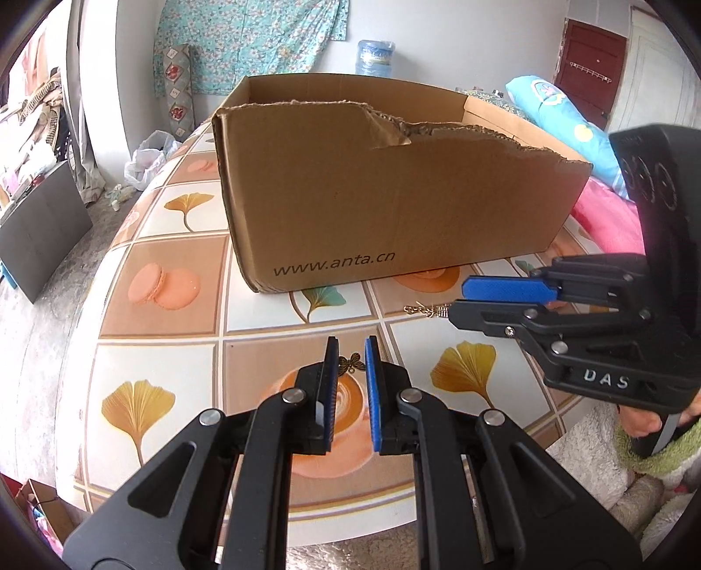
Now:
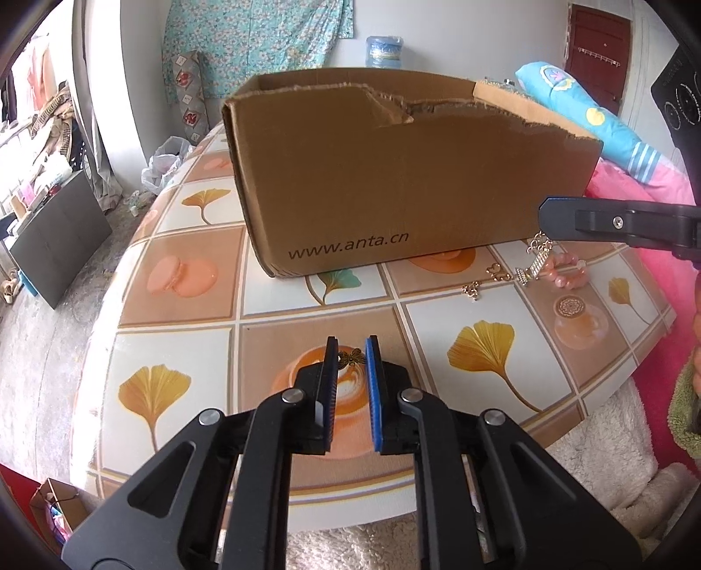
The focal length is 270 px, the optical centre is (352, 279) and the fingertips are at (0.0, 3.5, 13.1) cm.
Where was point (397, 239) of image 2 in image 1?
[383, 258]
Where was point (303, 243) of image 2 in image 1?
[289, 260]
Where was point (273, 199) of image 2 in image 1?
[260, 213]
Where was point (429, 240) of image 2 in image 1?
[415, 259]
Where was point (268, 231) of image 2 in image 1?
[254, 248]
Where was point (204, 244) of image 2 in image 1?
[187, 253]
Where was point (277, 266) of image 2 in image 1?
[262, 282]
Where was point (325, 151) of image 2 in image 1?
[317, 167]
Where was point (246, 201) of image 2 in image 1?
[233, 216]
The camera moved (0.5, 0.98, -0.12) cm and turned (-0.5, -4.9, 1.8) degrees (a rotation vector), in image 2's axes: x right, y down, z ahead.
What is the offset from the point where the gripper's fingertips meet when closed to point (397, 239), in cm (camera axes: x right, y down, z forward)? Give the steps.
Match in image 1: (383, 258)
Lens distortion: small
With the camera's turn undone = (383, 258) rotated by (0.5, 4.9, -1.8) degrees = (406, 254)
Parallax in y = 254 - 239 = 15 px
Pixels from centre = 254 - 279 = -25 px
Depth = (focal length * move down - pixels from centre * move ahead) / parallax = (270 * 0.98 - (-25) * (-0.12)) / 15 = (264.6 - 3) / 15 = 261.6 / 15 = 17.4 cm
Right of the camera = (x - centre x) * depth / focal length = (397 - 352) * 17.4 / 270 = 2.9 cm
Down from the camera = (y - centre y) * depth / focal length = (239 - 279) * 17.4 / 270 = -2.6 cm
Offset = (right, down, depth) - fingertips = (2.9, -2.6, 17.4) - (0.0, 3.5, 13.1) = (2.9, -6.1, 4.3) cm
Between the fingers? no
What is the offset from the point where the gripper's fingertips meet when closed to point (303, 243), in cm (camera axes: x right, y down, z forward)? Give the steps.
Match in image 1: (289, 260)
Lens distortion: small
With the camera's turn undone = (289, 260) rotated by (0.5, 4.9, -1.8) degrees = (312, 260)
Parallax in y = 260 - 243 = 17 px
Pixels from centre = 260 - 279 = -19 px
Depth = (focal length * move down - pixels from centre * move ahead) / parallax = (270 * 0.98 - (-19) * (-0.12)) / 17 = (264.6 - 2.28) / 17 = 262.32 / 17 = 15.4 cm
Right of the camera = (x - centre x) * depth / focal length = (303 - 352) * 15.4 / 270 = -2.8 cm
Down from the camera = (y - centre y) * depth / focal length = (243 - 279) * 15.4 / 270 = -2.1 cm
Offset = (right, down, depth) - fingertips = (-2.8, -2.1, 15.4) - (0.0, 3.5, 13.1) = (-2.8, -5.6, 2.3) cm
Between the fingers? no
